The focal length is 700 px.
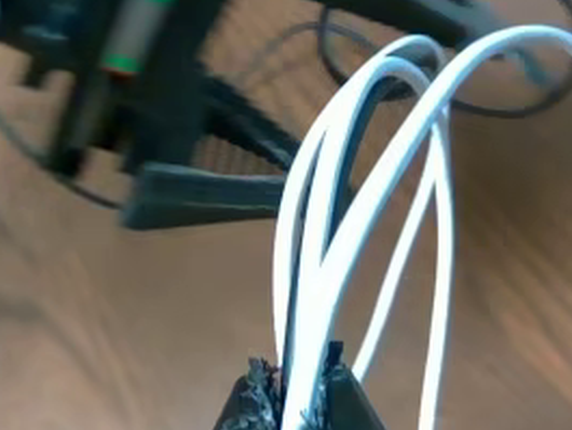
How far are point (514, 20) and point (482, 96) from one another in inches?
2.66

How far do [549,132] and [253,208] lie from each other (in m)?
0.25

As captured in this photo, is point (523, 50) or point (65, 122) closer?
point (65, 122)

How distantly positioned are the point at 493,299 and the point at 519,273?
0.065ft

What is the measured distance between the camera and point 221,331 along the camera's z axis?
15.10 inches

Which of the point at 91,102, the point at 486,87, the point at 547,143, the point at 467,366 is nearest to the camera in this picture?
the point at 91,102

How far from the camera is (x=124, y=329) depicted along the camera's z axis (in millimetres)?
398

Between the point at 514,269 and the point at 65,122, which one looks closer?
the point at 65,122

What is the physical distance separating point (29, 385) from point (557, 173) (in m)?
0.32

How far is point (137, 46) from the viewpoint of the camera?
163mm

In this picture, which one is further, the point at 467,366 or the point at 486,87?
the point at 486,87

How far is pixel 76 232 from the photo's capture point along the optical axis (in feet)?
1.46

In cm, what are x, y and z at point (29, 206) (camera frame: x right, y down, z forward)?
(-17.1, -0.6, 46.4)

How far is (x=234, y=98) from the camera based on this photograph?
0.24 metres

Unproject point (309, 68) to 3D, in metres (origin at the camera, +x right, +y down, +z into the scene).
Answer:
(0.016, -0.101, 0.475)

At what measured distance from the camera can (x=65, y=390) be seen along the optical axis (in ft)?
1.27

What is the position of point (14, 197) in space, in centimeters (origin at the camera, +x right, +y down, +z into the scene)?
(-18.4, -1.2, 47.2)

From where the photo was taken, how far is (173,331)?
390mm

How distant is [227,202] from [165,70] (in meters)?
0.06

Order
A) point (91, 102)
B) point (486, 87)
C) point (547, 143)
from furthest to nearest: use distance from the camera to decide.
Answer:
point (486, 87) → point (547, 143) → point (91, 102)

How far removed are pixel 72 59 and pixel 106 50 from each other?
11mm

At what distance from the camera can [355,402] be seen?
0.08 metres

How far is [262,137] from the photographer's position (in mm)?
239
